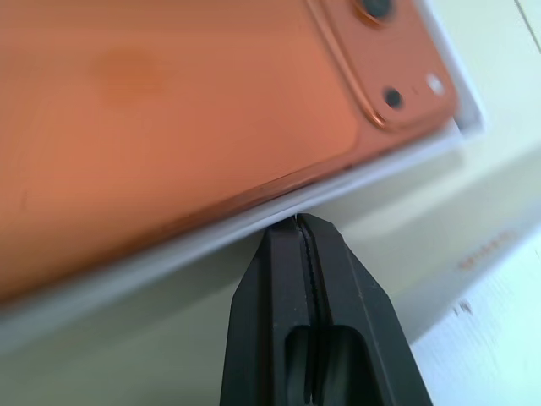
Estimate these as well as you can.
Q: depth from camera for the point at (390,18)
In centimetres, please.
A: 10.3 centimetres
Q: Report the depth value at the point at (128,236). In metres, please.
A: 0.071 metres
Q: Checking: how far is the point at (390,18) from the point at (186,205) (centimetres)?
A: 8.6 centimetres
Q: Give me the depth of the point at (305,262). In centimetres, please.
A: 7.3 centimetres
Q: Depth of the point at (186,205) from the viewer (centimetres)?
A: 7.6 centimetres
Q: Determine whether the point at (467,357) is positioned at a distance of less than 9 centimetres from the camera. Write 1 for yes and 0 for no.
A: 0
